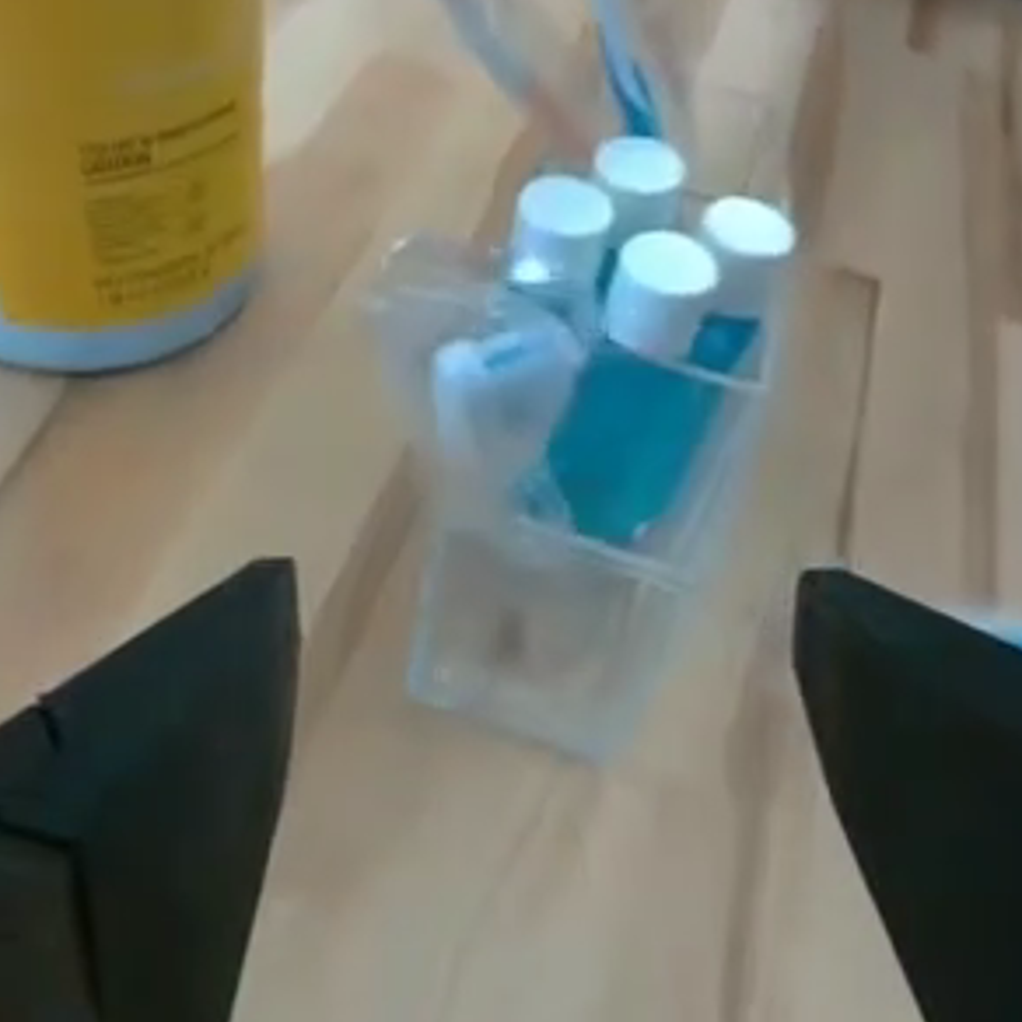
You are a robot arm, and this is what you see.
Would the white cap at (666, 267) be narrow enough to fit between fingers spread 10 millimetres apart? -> no
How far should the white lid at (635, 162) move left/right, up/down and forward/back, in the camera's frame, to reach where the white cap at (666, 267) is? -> 3 millimetres right, 28 millimetres down, 22 millimetres back
